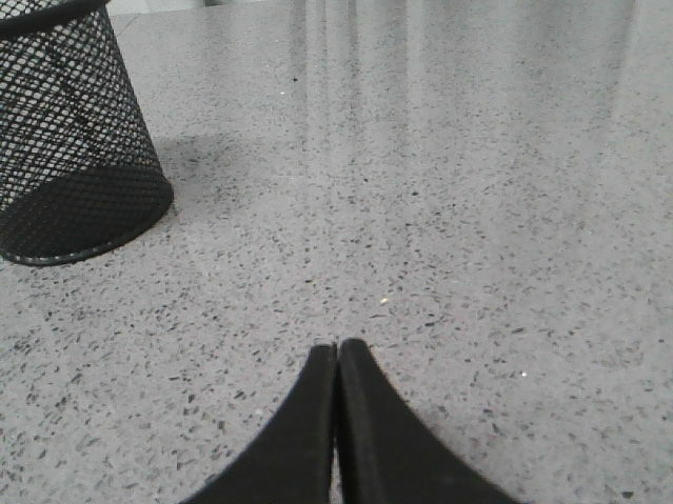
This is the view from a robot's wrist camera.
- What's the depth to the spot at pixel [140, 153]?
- 23.8 centimetres
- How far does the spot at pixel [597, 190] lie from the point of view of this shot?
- 22.9 centimetres
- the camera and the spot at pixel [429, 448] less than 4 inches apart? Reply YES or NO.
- YES
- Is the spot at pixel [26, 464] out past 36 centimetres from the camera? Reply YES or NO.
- NO
